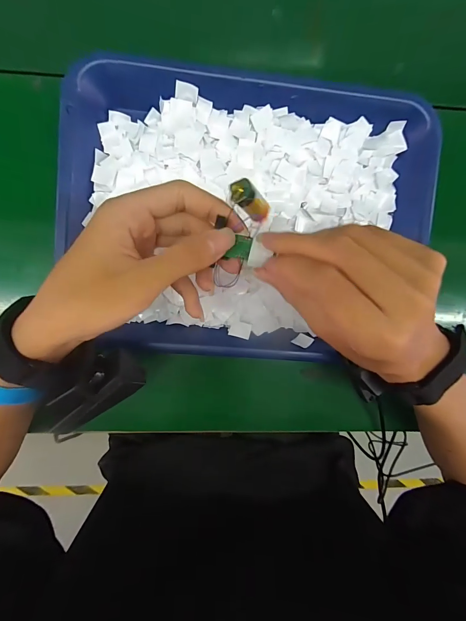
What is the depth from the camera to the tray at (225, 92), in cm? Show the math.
Opposite edges: (56, 207), (434, 207)
Real size across the line of sight: about 35.7 cm
Size in pixels = 434 - 56 = 378 px
Focal length: about 310 px
Distance = focal length * real size / size in pixels = 310 * 35.7 / 378 = 29.3 cm
